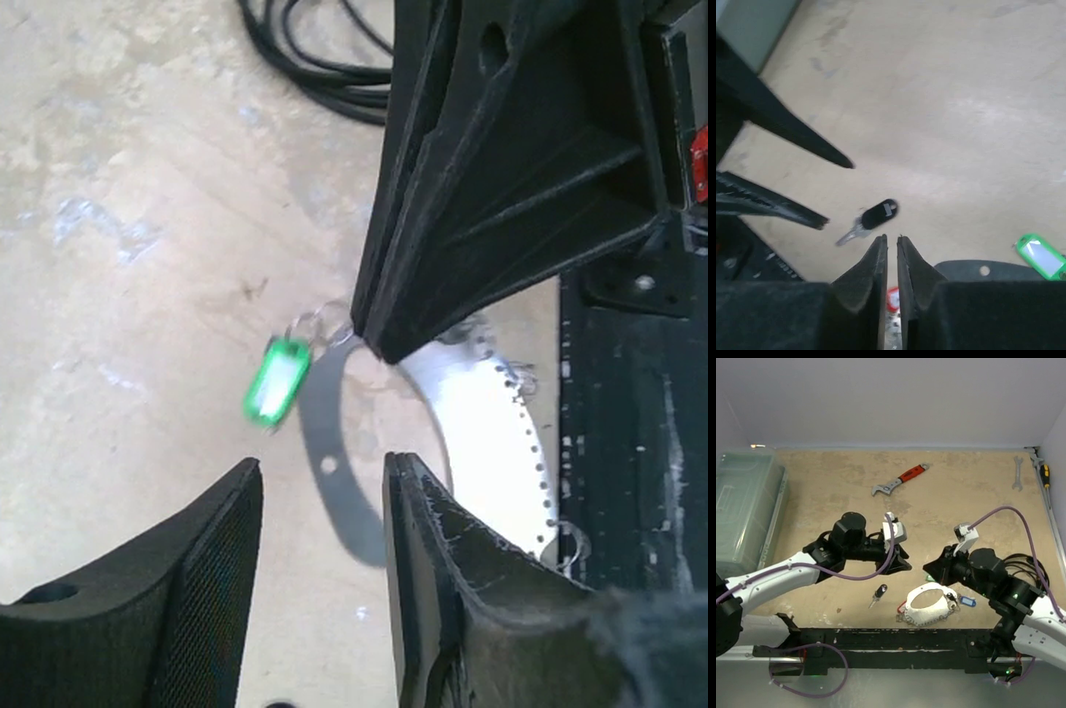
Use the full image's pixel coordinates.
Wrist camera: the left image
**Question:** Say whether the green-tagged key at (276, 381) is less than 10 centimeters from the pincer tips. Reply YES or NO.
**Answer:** NO

